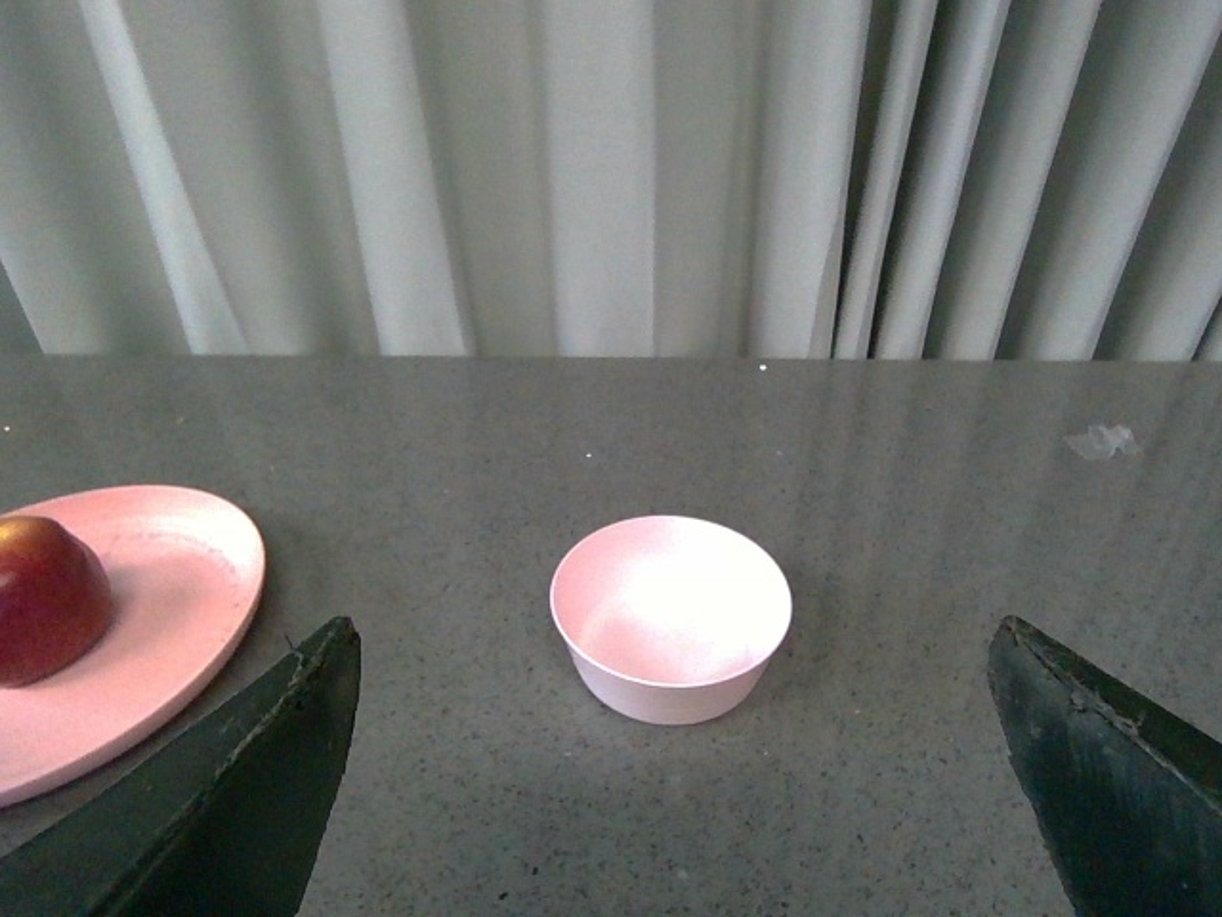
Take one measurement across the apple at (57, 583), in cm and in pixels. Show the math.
Physical span ≈ 7.7 cm
Edges: (57, 522), (57, 671)
Apparent span = 671 - 522 = 149 px
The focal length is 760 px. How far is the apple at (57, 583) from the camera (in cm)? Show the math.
Depth = focal length × physical span / apparent span = 760 × 7.7 / 149 = 39.3 cm
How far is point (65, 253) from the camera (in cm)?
70.9
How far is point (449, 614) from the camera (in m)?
0.43
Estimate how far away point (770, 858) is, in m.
0.32
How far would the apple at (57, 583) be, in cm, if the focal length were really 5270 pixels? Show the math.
Depth = focal length × physical span / apparent span = 5270 × 7.7 / 149 = 272.3 cm
